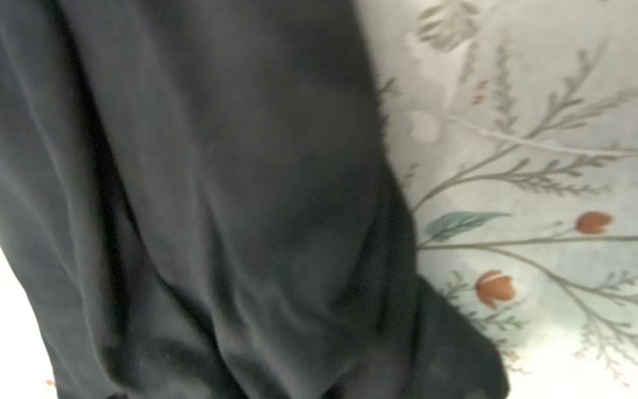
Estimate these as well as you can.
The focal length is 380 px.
Input: Give me the range from the camera to the surface at (202, 105). (Unit: millimeters)
Output: 115 mm.
Input: Estimate the distance between the camera and the surface at (462, 150). (Unit: millimeters)
Output: 118 mm.
Input: Estimate depth: the surface at (424, 56). (Unit: millimeters)
Output: 116 mm.
Input: dist the surface at (581, 27) to the surface at (462, 150)? (Unit: millimeters)
Output: 40 mm.
Input: i need the depth for the surface at (544, 44)
(Unit: millimeters)
Output: 106 mm.
Input: camera to the surface at (579, 252) distance pls
(Unit: millimeters)
Output: 113 mm.
Input: Range to the surface at (581, 27)? (Unit: millimeters)
Output: 103 mm.
Input: What depth does the camera see the surface at (161, 6) at? (Unit: millimeters)
Output: 111 mm.
